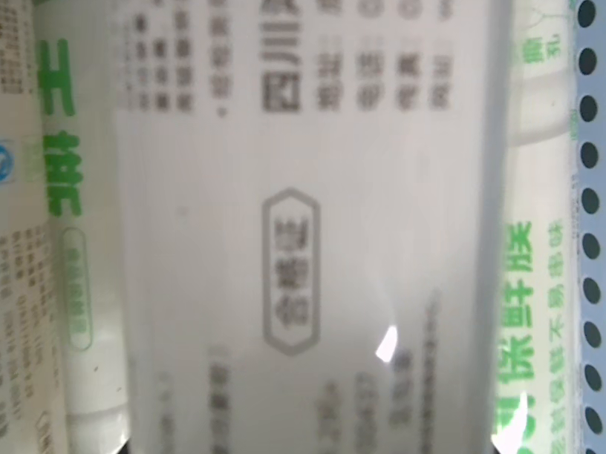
Input: i need the depth for the point at [590, 317]
Give it in cm. Number only.
Output: 17.1
Input: camera to the point at [517, 340] distance pls
Give it in cm. Number only.
Output: 11.3
Input: How far does the camera sit from the point at [27, 239]? Give it in cm. Number only.
Output: 11.4
Input: In terms of distance from the camera, does the point at [597, 122] exceed the point at [25, 331]? True or false?
Output: True
Input: How far is the point at [27, 239] located from the point at [517, 340]? Give it in cm. Number only.
Output: 11.1
Input: Estimate the real-world distance between the point at [590, 317] and the point at [25, 331]. Give it in cm. Number only.
Output: 16.9
Input: Taking 7 cm as the threshold, is the point at [69, 53] beyond it from the camera? True or false?
Output: True
Input: Is the point at [558, 84] in excess of 26 cm from the lens? True or false?
Output: False
